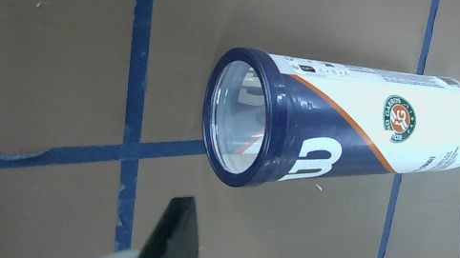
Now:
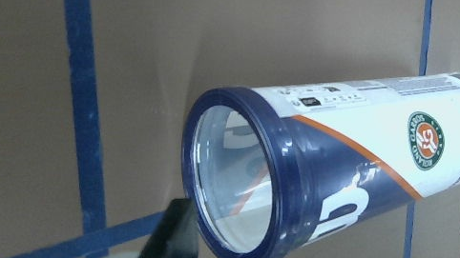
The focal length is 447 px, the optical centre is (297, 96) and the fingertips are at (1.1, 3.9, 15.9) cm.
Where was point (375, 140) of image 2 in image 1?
[354, 107]
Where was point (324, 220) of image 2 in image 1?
[303, 157]
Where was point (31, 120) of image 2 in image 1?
[101, 48]
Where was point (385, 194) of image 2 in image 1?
[355, 151]
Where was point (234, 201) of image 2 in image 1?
[240, 140]
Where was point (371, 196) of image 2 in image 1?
[344, 149]
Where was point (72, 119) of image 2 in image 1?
[129, 54]
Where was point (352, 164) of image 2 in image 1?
[331, 120]
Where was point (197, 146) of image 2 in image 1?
[218, 90]
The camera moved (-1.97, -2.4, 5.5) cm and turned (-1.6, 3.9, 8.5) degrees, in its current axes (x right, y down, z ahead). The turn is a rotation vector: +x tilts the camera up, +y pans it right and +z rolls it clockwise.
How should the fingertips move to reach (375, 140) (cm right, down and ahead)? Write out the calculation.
In image 1: (354, 107)
Lens distortion: small
With the camera's turn undone = (354, 107) rotated by (1.6, -3.9, -8.5) degrees = (323, 88)
Disparity in x = 323 - 375 = -52 px
Pixels from centre = 323 - 297 = 26 px
Depth = (focal length * move right - pixels from centre * move ahead) / disparity = (447 * (-1.97) - 26 * 5.5) / (-52) = (-880.59 - 143) / (-52) = -1023.59 / (-52) = 19.7 cm
Right of the camera = (x - centre x) * depth / focal length = (375 - 297) * 19.7 / 447 = 3.4 cm
Down from the camera = (y - centre y) * depth / focal length = (140 - 96) * 19.7 / 447 = 1.9 cm
From the fingertips = (right, down, depth) - fingertips = (3.4, 1.9, 19.7) - (1.1, 3.9, 15.9) = (2.3, -2.0, 3.8) cm
Between the fingers? no
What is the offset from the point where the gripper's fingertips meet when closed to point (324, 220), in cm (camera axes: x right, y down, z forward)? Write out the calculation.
In image 1: (303, 157)
Lens distortion: small
With the camera's turn undone = (303, 157) rotated by (1.6, -3.9, -8.5) degrees = (281, 145)
Disparity in y = 145 - 220 = -75 px
Pixels from centre = 145 - 96 = 49 px
Depth = (focal length * move down - pixels from centre * move ahead) / disparity = (447 * (-2.4) - 49 * 5.5) / (-75) = (-1072.8 - 269.5) / (-75) = -1342.3 / (-75) = 17.9 cm
Right of the camera = (x - centre x) * depth / focal length = (324 - 297) * 17.9 / 447 = 1.1 cm
Down from the camera = (y - centre y) * depth / focal length = (220 - 96) * 17.9 / 447 = 5.0 cm
From the fingertips = (right, down, depth) - fingertips = (1.1, 5.0, 17.9) - (1.1, 3.9, 15.9) = (0.0, 1.1, 2.0) cm
Between the fingers? no
